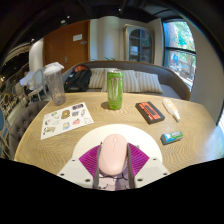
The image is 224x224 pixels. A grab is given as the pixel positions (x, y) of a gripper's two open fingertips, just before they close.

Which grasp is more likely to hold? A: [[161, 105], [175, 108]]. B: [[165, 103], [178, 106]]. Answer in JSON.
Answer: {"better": "A", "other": "finger_hits_object"}

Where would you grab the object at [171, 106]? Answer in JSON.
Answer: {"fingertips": [[164, 110], [178, 112]]}

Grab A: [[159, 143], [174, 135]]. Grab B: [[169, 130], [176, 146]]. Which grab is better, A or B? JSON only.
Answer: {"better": "B", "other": "finger_hits_object"}

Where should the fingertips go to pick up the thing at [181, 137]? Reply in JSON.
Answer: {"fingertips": [[169, 132], [175, 144]]}

